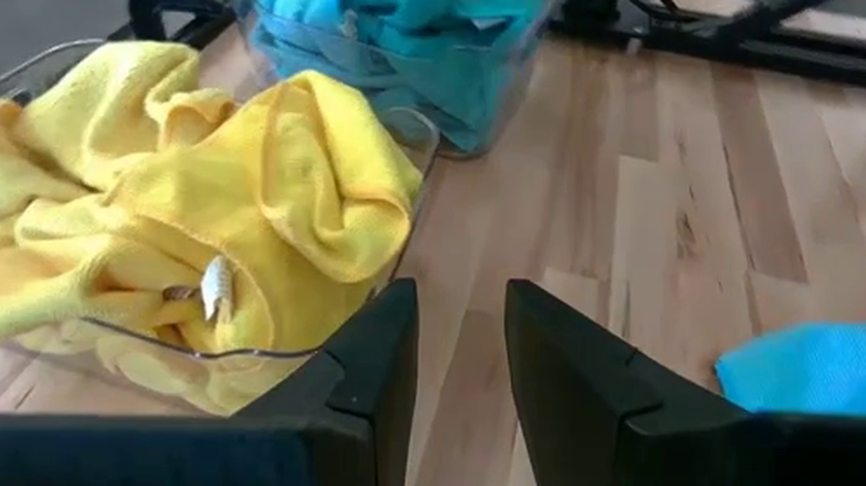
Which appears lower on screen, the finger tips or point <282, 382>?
Point <282, 382>.
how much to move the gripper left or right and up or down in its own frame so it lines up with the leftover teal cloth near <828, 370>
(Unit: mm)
Right: 216 mm, down: 131 mm.
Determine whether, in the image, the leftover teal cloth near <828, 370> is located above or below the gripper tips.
Below.
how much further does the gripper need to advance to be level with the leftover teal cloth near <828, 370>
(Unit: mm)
162 mm.
